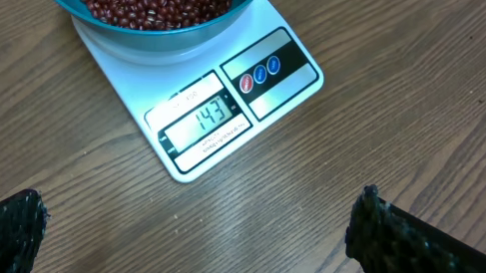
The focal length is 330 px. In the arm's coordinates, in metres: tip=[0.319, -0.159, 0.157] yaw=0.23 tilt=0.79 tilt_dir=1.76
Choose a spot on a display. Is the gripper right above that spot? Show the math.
Display: pixel (205, 119)
Going straight down, the gripper lands at: (190, 207)
Offset right in the picture: about 0.010 m
Offset up in the picture: about 0.065 m
Picture right, in the arm's axes = (cos(yaw), sin(yaw)) = (cos(0.23), sin(0.23)) = (0.974, 0.228)
Picture up, in the arm's axes = (-sin(yaw), cos(yaw)) = (-0.228, 0.974)
Move = offset right * picture right + offset up * picture up = 0.010 * (0.974, 0.228) + 0.065 * (-0.228, 0.974) = (-0.005, 0.066) m
Goal = tip + move = (0.319, -0.159) + (-0.005, 0.066) = (0.314, -0.093) m
Distance to move = sqrt((-0.005)^2 + 0.066^2) = 0.066 m
Lined up (within 0.02 m)? 0.066 >= 0.02, so no
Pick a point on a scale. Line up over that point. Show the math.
Scale: pixel (205, 94)
Going straight down, the gripper lands at: (190, 207)
Offset right in the picture: about 0.010 m
Offset up in the picture: about 0.085 m
Picture right, in the arm's axes = (cos(yaw), sin(yaw)) = (cos(0.23), sin(0.23)) = (0.974, 0.228)
Picture up, in the arm's axes = (-sin(yaw), cos(yaw)) = (-0.228, 0.974)
Move = offset right * picture right + offset up * picture up = 0.010 * (0.974, 0.228) + 0.085 * (-0.228, 0.974) = (-0.010, 0.085) m
Goal = tip + move = (0.319, -0.159) + (-0.010, 0.085) = (0.309, -0.074) m
Distance to move = sqrt((-0.010)^2 + 0.085^2) = 0.086 m
Lined up before the move (within 0.02 m)? 0.086 >= 0.02, so no
